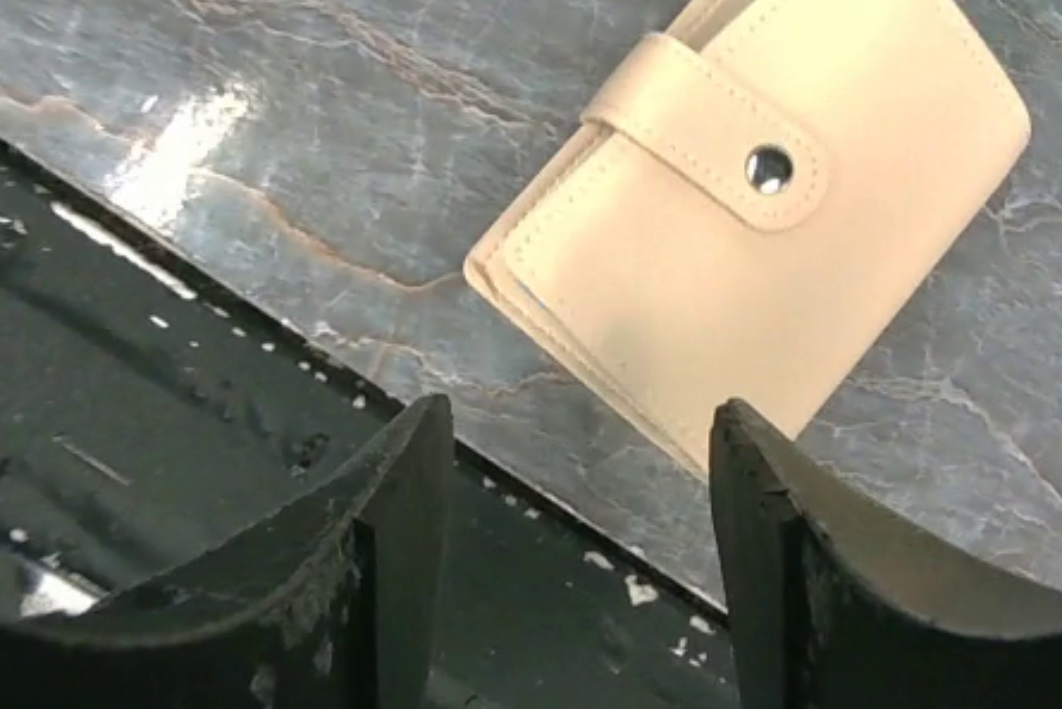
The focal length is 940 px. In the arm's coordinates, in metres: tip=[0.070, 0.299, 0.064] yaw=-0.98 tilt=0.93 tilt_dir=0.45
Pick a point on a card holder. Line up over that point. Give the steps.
Card holder: pixel (764, 182)
Spot straight below the gripper: (532, 399)
Gap right in the picture ≈ 0.043 m
Gap up in the picture ≈ 0.045 m
Picture right, in the arm's axes = (cos(yaw), sin(yaw)) = (cos(-0.98), sin(-0.98)) = (0.557, -0.830)
Picture up, in the arm's axes = (-sin(yaw), cos(yaw)) = (0.830, 0.557)
Move = gap right * picture right + gap up * picture up = 0.043 * (0.557, -0.830) + 0.045 * (0.830, 0.557) = (0.061, -0.011) m
Target = tip + move = (0.070, 0.299) + (0.061, -0.011) = (0.131, 0.288) m
Length of the move = sqrt(0.061^2 + (-0.011)^2) = 0.062 m
Lined up before moving (within 0.02 m)? 0.062 >= 0.02, so no
